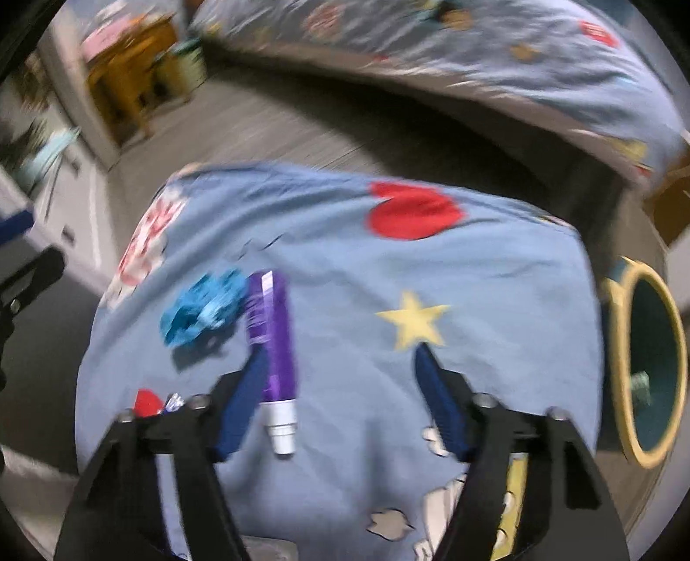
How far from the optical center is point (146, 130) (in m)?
0.739

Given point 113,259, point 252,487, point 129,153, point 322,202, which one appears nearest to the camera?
point 252,487

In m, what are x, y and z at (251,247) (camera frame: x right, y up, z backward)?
(-0.082, 0.029, -0.224)

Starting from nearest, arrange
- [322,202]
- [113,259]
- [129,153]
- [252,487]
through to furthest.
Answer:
1. [252,487]
2. [322,202]
3. [113,259]
4. [129,153]

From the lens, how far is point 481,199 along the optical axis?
239mm

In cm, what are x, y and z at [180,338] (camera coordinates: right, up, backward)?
(-11.7, -4.1, -16.2)

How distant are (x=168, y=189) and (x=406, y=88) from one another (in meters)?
0.522

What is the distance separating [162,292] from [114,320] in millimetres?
65

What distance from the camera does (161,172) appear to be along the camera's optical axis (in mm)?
643

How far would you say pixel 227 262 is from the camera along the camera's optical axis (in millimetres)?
220

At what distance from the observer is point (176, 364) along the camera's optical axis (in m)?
0.181

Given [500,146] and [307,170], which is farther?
[500,146]

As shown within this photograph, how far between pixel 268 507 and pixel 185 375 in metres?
0.122

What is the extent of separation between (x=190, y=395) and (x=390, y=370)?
0.510 ft

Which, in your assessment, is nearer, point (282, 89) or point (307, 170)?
point (307, 170)

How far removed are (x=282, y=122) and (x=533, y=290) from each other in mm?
789

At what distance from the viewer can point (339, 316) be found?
0.202 metres

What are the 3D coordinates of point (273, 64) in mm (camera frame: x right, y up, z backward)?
(-278, 852, -771)

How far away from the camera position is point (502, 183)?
1.894ft

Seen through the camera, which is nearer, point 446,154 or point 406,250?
point 406,250

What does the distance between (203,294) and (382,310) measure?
138 mm

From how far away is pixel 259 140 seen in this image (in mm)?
666

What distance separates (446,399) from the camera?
0.076 metres
